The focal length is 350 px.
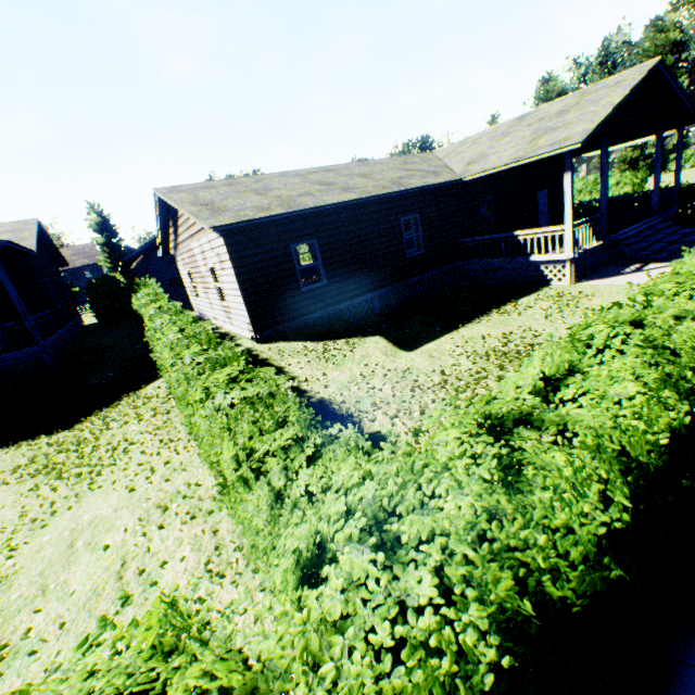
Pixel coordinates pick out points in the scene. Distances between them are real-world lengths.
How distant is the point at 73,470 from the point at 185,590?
464 cm

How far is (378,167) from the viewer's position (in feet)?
54.1

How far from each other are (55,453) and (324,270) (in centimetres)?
897

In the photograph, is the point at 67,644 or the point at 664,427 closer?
the point at 664,427

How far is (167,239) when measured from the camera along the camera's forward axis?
17766 mm

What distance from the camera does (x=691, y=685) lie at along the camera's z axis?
2477mm

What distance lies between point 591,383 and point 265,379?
4.29 meters

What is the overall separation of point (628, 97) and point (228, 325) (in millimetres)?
16105

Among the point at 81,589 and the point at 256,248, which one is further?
the point at 256,248

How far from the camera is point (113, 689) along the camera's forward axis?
57.4 inches

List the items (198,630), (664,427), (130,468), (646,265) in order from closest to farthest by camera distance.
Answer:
(198,630) → (664,427) → (130,468) → (646,265)

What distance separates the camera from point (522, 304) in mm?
11508

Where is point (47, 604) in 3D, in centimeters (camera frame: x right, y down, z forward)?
(-388, 332, 449)

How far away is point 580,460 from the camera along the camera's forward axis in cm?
227

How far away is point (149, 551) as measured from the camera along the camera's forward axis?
195 inches

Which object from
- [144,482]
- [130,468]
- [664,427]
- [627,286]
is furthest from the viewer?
[627,286]

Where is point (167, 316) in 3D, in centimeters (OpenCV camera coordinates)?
(-586, -101, 1133)

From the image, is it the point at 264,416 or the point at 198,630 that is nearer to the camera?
the point at 198,630

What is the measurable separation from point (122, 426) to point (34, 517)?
97.3 inches

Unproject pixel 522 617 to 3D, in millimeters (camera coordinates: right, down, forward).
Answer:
(839, 1291, 1663)

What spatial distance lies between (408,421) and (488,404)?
3620 mm

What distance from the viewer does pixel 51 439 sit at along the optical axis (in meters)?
8.28

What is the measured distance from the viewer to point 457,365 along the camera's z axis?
8258 millimetres
